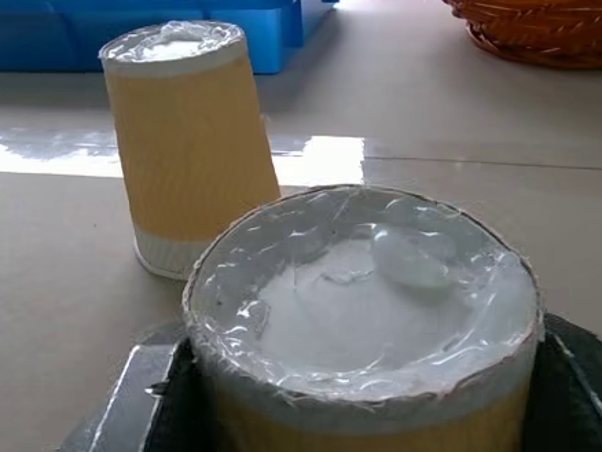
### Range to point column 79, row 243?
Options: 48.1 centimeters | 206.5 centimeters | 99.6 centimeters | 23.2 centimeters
23.2 centimeters

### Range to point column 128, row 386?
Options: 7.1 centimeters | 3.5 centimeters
7.1 centimeters

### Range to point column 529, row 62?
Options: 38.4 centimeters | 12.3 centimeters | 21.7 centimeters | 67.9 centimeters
38.4 centimeters

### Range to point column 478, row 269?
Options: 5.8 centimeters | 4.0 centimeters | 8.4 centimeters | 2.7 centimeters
8.4 centimeters

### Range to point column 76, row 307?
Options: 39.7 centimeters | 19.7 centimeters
19.7 centimeters

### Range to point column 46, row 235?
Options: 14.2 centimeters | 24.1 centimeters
24.1 centimeters

